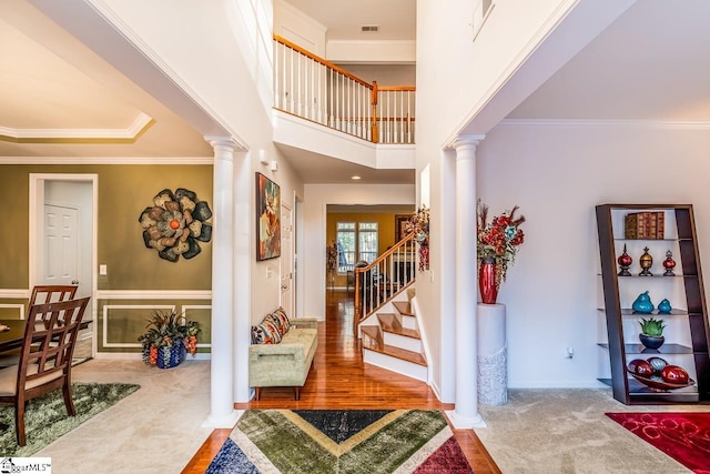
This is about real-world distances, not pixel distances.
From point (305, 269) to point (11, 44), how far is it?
508 cm

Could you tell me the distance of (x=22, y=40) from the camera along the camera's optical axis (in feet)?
7.27

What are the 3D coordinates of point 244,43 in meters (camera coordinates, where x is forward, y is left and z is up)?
(3.11, 1.01, 1.77)

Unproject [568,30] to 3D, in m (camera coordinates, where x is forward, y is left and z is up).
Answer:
(1.46, -0.92, 0.89)

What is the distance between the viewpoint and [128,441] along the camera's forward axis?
8.54ft

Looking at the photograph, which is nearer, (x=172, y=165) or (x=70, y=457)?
(x=70, y=457)

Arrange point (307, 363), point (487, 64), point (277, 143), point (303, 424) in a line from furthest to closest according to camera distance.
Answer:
1. point (277, 143)
2. point (307, 363)
3. point (303, 424)
4. point (487, 64)

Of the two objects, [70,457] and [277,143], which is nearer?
[70,457]

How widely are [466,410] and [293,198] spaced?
3.98 m

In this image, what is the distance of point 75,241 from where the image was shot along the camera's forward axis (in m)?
5.33

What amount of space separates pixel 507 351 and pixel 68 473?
145 inches

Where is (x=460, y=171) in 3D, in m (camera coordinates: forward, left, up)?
(2.95, -0.92, 0.57)

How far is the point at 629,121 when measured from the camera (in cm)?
366

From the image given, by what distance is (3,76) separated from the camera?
104 inches

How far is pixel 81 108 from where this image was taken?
330cm

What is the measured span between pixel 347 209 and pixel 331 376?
708 cm

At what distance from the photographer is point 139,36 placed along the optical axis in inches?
61.7

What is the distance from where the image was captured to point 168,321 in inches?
176

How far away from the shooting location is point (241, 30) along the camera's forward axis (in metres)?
3.01

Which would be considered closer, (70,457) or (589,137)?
(70,457)

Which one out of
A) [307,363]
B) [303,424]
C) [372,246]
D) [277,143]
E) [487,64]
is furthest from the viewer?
[372,246]

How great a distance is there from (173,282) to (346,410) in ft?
9.71

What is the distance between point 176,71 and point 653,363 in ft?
15.8
